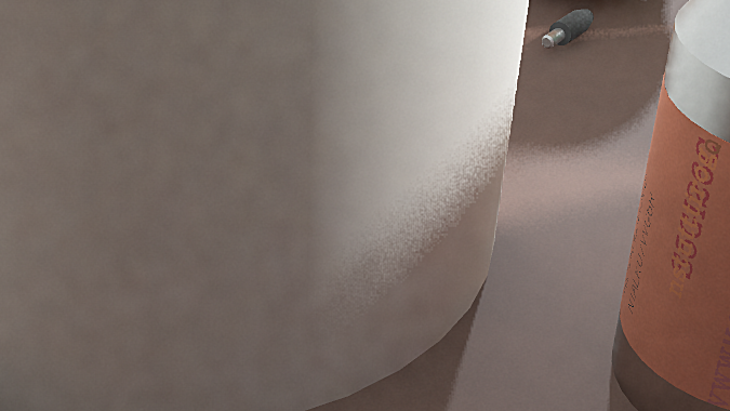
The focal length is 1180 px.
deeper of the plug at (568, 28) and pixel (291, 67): the plug at (568, 28)
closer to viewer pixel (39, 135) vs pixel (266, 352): pixel (39, 135)
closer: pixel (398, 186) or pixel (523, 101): pixel (398, 186)
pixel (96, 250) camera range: 0.253 m
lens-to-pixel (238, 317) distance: 0.268 m
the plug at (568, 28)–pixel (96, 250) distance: 0.272 m
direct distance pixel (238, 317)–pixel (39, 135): 0.062 m
